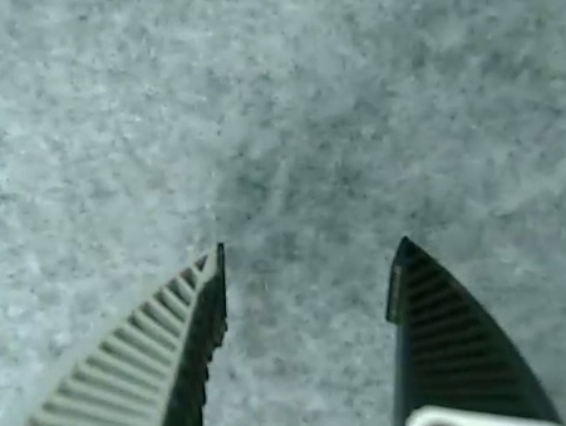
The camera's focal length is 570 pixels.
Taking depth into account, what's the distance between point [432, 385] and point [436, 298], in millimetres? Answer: 23 mm
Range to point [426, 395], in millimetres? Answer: 87 mm
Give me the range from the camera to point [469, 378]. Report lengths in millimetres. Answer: 90 mm
